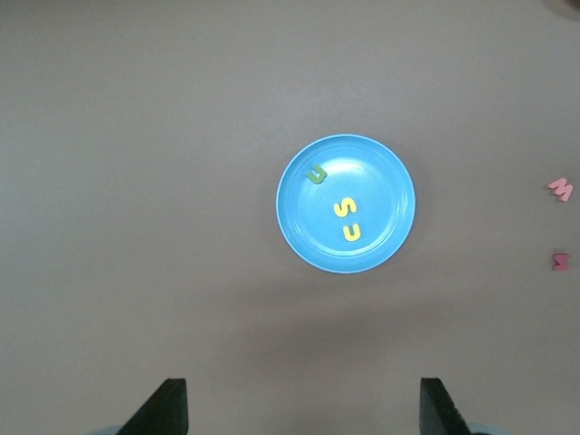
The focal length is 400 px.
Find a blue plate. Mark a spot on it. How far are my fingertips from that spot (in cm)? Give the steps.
Where the fingertips would meet: pixel (305, 386), depth ≈ 16.4 cm
Blue plate: pixel (345, 194), depth ≈ 57.7 cm
Ahead = object depth - fingertip depth = 57.7 - 16.4 = 41.3 cm
Right of the fingertips ≈ 3.3 cm
Down from the fingertips ≈ -12.5 cm
Total distance = sqrt(ahead^2 + right^2 + down^2) = sqrt(41.3^2 + 3.3^2 + (-12.5)^2) = 43.3 cm
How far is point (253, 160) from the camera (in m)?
0.577
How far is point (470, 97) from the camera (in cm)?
56.4
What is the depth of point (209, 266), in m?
0.599
